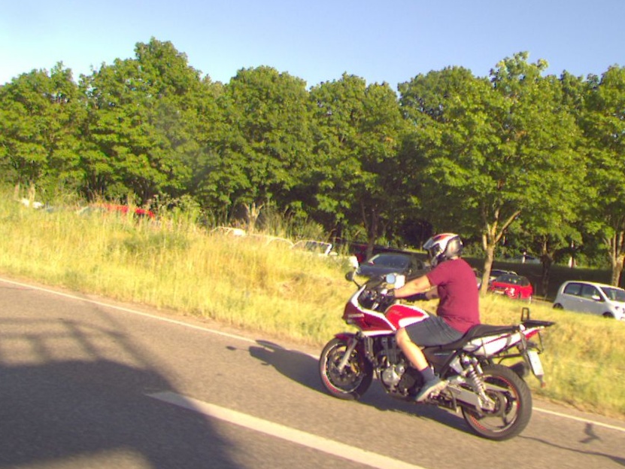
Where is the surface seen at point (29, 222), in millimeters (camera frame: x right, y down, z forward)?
(-7918, -325, 21239)

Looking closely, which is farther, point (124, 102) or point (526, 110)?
point (124, 102)

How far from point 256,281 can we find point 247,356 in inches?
292

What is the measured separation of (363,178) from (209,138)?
11768 millimetres

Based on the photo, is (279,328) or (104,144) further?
(104,144)

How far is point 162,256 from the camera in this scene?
1760 cm

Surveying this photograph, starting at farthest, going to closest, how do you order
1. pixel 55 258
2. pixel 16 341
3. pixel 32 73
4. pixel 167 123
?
pixel 32 73 → pixel 167 123 → pixel 55 258 → pixel 16 341

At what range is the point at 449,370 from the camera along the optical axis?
634cm

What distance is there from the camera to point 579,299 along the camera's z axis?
951 inches

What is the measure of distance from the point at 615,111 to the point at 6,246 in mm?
30709

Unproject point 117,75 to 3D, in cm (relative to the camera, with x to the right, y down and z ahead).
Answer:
(-1285, -1013, 4980)

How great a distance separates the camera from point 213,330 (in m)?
10.7

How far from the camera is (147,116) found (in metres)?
51.0

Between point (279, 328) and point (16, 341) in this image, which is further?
point (279, 328)

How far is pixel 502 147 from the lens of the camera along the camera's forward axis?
3497 centimetres

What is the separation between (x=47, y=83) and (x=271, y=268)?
4200 centimetres

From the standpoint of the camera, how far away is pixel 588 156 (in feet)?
125

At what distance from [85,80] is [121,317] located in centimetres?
4972

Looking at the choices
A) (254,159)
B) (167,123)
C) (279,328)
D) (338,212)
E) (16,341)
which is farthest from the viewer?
(338,212)

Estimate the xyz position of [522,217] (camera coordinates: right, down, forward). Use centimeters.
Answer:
(1014, -78, 3532)

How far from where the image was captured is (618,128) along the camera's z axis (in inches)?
1378

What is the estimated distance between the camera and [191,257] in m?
17.7

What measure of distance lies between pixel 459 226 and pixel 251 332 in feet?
85.7
